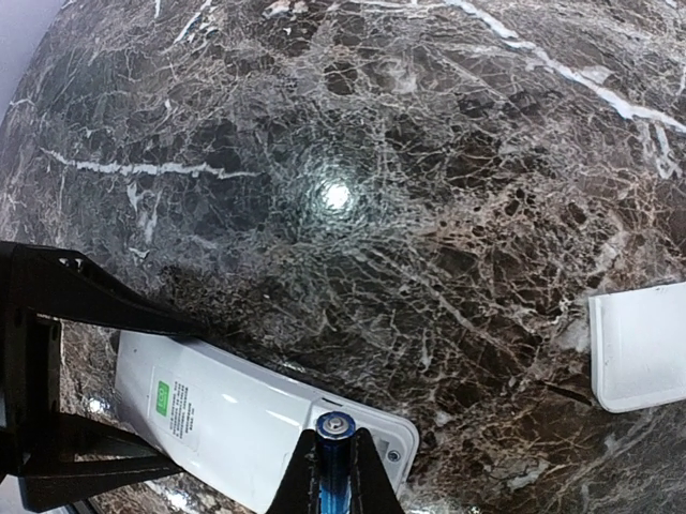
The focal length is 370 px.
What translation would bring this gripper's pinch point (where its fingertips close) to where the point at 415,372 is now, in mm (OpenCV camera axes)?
(27, -14, 22)

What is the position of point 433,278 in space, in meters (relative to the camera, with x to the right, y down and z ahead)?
(0.033, 0.007, 0.118)

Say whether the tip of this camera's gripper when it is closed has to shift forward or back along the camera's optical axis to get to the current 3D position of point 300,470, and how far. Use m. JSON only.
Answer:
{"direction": "back", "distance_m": 0.023}

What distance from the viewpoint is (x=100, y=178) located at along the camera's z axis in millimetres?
204

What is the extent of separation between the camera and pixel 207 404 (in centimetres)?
12.6

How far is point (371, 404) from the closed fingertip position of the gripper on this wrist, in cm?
3.0

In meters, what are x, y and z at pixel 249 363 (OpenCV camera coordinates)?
(-0.031, 0.039, 0.130)

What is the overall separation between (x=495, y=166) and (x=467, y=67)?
0.042 metres

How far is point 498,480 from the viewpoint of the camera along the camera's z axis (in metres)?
0.099

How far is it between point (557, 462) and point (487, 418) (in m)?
0.031

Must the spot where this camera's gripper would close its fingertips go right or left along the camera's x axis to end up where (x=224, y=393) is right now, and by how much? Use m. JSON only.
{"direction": "left", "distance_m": 0.040}

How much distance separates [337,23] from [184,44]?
106 mm

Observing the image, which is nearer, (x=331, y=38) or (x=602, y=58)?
(x=602, y=58)

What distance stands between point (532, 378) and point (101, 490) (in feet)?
0.551

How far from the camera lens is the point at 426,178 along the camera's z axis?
123mm

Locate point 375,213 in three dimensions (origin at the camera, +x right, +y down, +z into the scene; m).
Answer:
(0.015, -0.016, 0.129)

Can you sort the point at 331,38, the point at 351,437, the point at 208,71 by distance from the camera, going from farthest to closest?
the point at 208,71 → the point at 331,38 → the point at 351,437

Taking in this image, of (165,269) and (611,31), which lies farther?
(165,269)

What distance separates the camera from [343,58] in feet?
0.468

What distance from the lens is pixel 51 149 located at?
0.820 feet

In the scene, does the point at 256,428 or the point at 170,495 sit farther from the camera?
the point at 170,495

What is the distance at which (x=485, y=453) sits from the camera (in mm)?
103

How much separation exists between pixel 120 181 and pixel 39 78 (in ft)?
1.046

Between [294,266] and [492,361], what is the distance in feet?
0.258

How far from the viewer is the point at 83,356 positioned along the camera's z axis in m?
0.191

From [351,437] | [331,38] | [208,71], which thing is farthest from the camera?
[208,71]

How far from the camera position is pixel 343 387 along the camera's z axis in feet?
0.409
